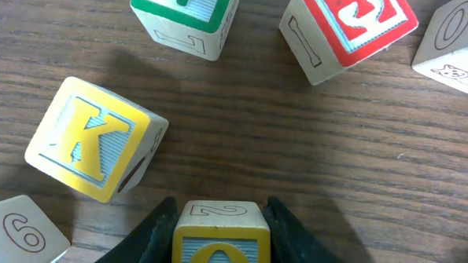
Is the closest approach of the TCP's axis to the red-faced cube at column 348, row 16 within 4 centimetres? Answer yes or no. -> no
Lateral offset direction of the white picture cube at column 12, row 235 relative to the TCP: left or right? -> My answer: left.
Determine the axial distance between the fingertips and the red-faced cube at column 348, row 16. -> 1.6 centimetres more.
The gripper should point straight at the yellow-faced cube at column 93, row 146. How far must it move in each in-plane direction? -> 3.7 centimetres left and 3.2 centimetres up to line up with the yellow-faced cube at column 93, row 146.
vertical offset, wrist-cam image, gripper line to the white picture cube at column 12, row 235 -> Just 0.1 centimetres down.
